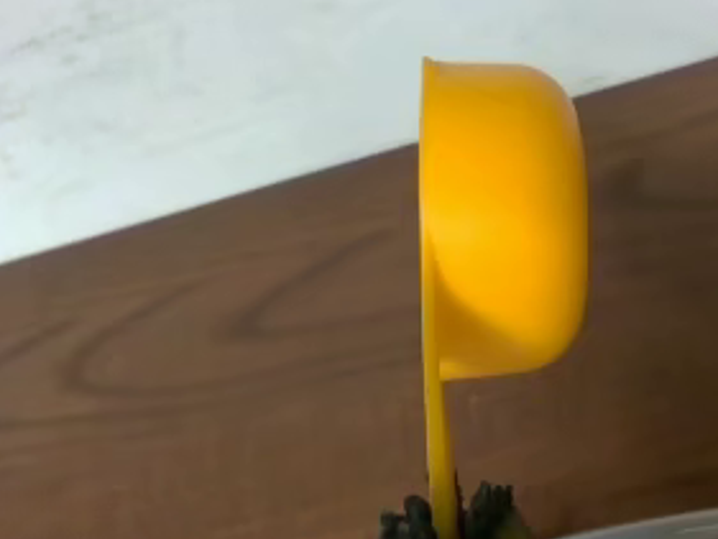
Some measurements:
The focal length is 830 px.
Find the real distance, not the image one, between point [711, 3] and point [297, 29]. approximately 9.4 inches
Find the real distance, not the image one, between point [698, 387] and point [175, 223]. approximately 13.4 inches
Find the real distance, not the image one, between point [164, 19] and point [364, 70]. approximately 4.4 inches
